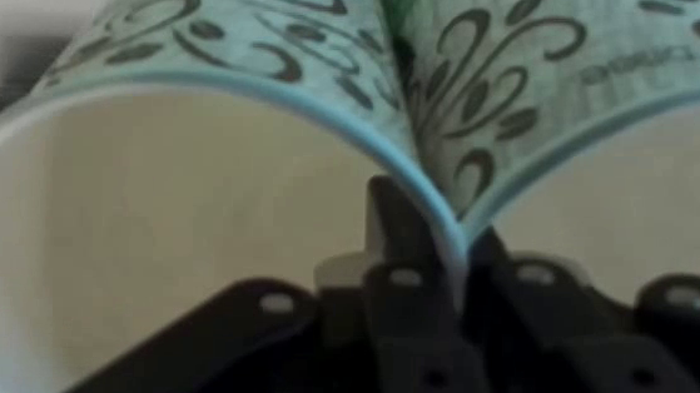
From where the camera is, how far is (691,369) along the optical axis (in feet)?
0.40

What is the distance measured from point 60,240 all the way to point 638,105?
112 mm

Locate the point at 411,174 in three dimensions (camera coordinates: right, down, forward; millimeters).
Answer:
(9, -3, 133)

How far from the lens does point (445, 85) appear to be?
0.548ft

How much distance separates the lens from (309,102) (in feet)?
0.43

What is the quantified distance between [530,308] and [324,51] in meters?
0.05

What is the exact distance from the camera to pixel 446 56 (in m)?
0.17

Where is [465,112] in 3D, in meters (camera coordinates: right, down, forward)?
(0.019, -0.014, 0.158)

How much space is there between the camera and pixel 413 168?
0.13 metres

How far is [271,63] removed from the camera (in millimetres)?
134

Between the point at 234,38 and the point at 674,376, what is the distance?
0.251 ft

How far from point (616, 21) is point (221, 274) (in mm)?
105

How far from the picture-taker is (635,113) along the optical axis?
0.13m

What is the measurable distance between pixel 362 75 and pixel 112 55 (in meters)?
0.04

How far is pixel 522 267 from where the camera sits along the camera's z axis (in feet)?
0.44

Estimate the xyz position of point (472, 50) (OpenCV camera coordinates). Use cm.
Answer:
(2.2, -2.6, 16.6)

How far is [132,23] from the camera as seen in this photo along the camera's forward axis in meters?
0.15
